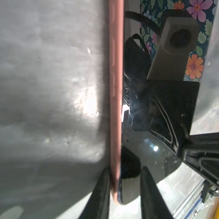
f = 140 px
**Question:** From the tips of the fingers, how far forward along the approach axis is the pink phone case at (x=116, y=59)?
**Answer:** about 5 millimeters

